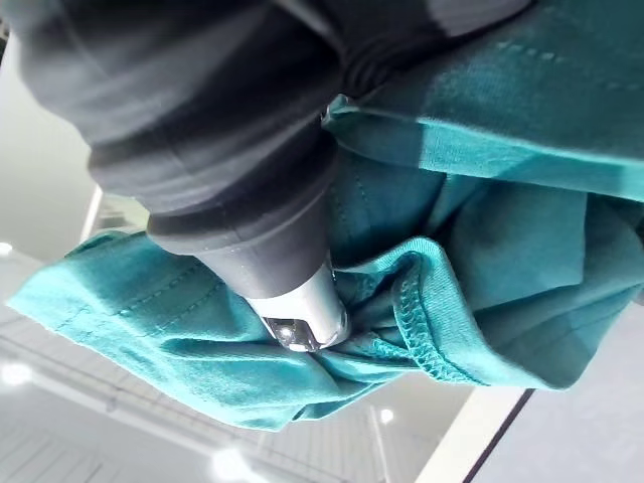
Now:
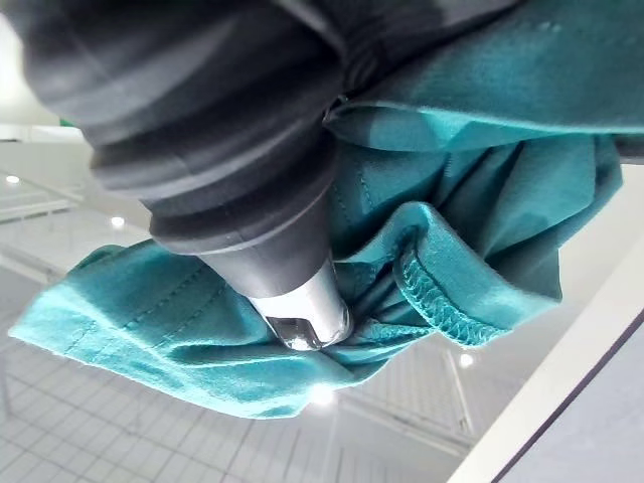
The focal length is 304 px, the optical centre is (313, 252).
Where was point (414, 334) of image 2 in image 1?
on the gripper
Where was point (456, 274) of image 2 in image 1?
moved
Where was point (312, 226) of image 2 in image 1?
on the gripper
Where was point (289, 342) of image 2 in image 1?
on the gripper
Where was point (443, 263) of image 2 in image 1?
moved
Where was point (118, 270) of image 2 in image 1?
moved
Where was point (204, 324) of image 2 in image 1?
moved
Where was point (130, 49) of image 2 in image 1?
on the gripper
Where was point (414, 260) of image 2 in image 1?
moved
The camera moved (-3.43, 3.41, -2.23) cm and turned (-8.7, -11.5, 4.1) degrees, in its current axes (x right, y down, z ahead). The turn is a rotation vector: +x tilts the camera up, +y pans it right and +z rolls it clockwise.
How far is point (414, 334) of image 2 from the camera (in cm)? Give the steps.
In image 1: it moves with the camera, so can't triangulate
Depth by eye ≈ 9.6 cm
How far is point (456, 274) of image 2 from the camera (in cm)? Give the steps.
In image 1: it moved, so can't triangulate
Depth by eye ≈ 7.6 cm
